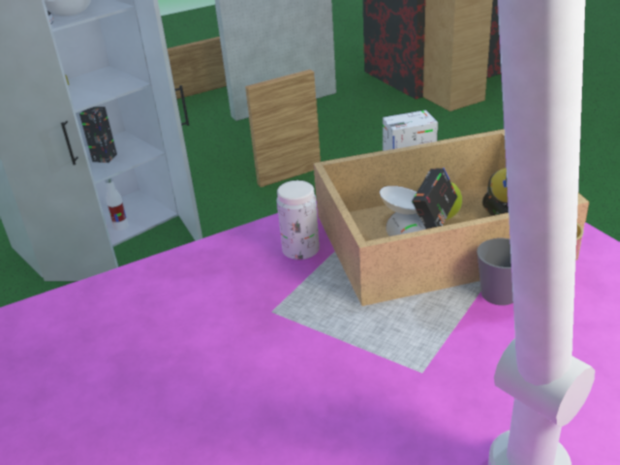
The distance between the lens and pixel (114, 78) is 2.63 meters.
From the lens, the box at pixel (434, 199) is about 1.18 meters away.
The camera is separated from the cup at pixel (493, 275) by 1.09 meters.
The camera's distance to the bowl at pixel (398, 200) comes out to 1.28 meters.
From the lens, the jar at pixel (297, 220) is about 1.22 meters away.
